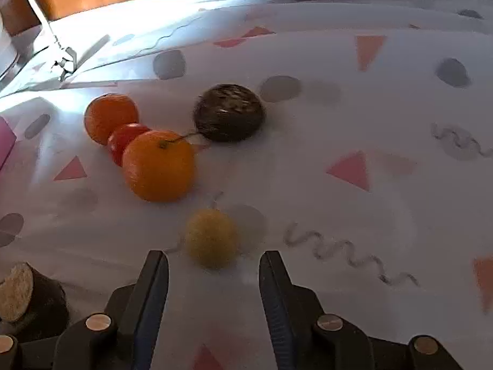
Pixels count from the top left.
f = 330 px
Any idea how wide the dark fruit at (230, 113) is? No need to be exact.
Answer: 2 in
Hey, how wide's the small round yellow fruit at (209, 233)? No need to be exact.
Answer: 1 in
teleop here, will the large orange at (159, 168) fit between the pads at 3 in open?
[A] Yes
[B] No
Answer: A
